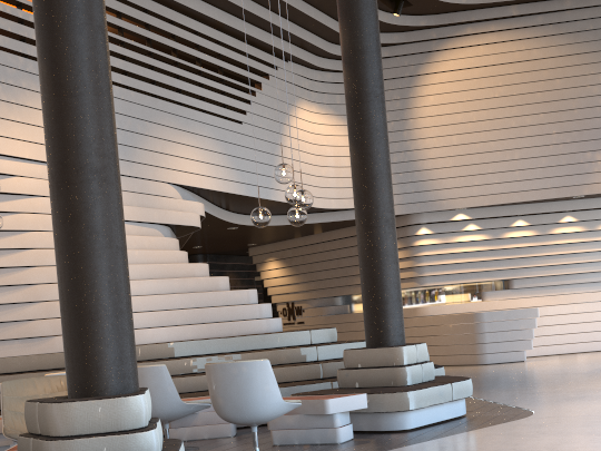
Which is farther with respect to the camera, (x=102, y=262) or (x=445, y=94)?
(x=445, y=94)

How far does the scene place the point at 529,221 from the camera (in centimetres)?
1732

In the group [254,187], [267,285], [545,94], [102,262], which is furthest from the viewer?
[267,285]

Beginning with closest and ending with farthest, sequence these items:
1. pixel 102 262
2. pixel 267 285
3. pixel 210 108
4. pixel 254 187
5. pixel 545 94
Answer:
pixel 102 262, pixel 210 108, pixel 254 187, pixel 545 94, pixel 267 285

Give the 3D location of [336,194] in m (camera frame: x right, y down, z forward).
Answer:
(0.62, -0.52, 17.00)

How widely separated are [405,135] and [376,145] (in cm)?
811

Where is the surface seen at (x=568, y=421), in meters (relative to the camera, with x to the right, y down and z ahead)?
(2.20, 1.60, 7.92)

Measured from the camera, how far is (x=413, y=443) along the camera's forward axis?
24.4 feet

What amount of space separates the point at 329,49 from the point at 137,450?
12623 millimetres

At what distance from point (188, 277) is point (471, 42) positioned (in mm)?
7875

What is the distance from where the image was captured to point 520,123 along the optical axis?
16.8 meters

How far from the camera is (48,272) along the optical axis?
10.1 meters

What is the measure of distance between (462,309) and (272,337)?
302 inches

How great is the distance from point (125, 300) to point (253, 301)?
6329 mm

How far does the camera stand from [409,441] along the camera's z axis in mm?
7582

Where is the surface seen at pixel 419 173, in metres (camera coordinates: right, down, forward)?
(2.04, -0.89, 17.07)

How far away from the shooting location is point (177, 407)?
8040mm

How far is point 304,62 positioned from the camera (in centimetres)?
1651

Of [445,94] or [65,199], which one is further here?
[445,94]

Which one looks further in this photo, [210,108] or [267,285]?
[267,285]

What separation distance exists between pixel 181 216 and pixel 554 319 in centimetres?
830

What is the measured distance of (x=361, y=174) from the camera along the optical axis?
362 inches

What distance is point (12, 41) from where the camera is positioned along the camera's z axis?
10.1 meters
